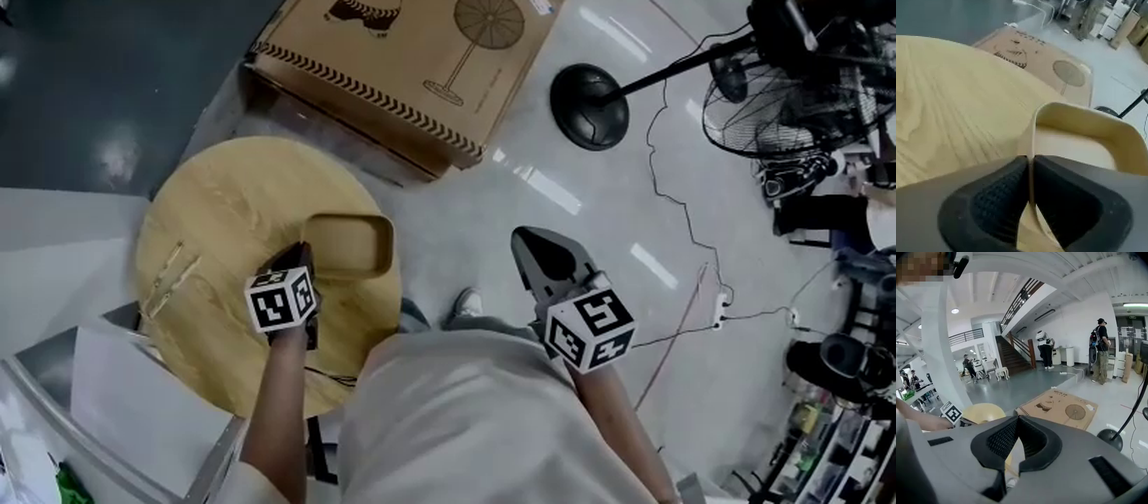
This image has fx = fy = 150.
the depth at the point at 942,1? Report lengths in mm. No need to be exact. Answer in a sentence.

That's 1132 millimeters.

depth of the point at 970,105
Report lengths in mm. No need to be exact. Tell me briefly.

195 millimeters.

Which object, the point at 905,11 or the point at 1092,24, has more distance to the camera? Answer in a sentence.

I think the point at 1092,24.

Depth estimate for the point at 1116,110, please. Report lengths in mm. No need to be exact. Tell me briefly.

Depth: 1504 millimeters.

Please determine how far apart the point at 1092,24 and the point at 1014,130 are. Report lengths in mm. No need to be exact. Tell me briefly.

roughly 2613 millimeters

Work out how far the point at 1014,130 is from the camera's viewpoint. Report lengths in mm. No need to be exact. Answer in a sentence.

Its depth is about 199 millimeters.

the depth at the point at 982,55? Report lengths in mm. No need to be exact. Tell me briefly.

Roughly 244 millimeters.

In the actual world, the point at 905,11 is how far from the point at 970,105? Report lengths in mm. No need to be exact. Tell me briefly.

Estimated: 1461 millimeters.

